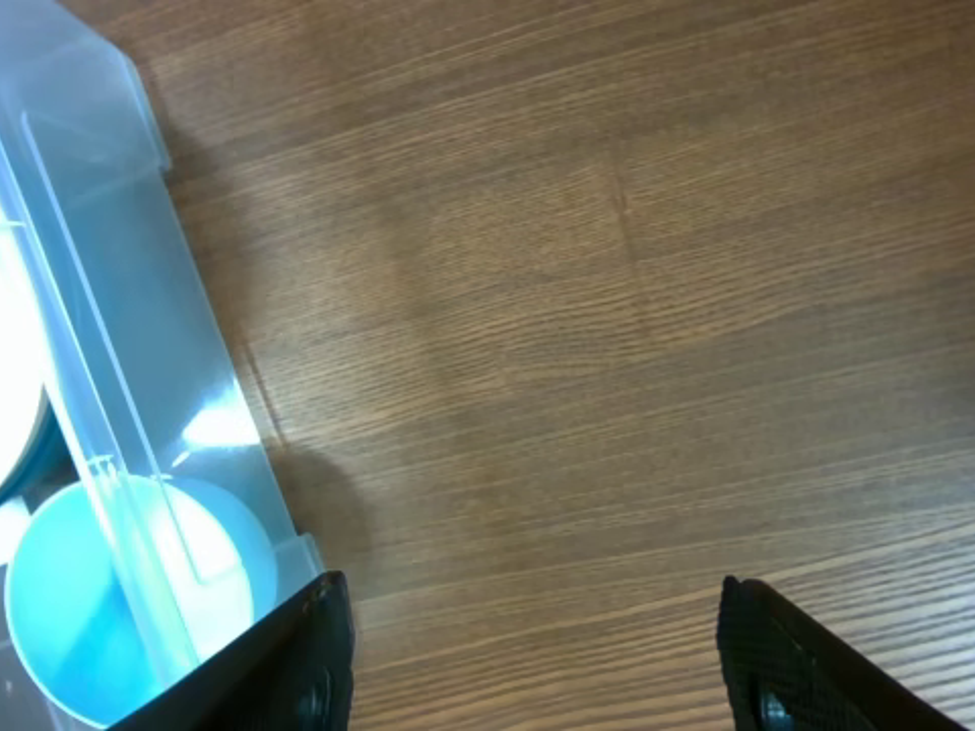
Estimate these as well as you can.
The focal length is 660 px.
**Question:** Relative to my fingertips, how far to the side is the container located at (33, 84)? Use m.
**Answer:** 0.199 m to the left

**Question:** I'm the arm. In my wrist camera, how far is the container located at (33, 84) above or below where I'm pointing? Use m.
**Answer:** 0.065 m up

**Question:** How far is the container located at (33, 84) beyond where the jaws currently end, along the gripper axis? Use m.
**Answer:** 0.197 m

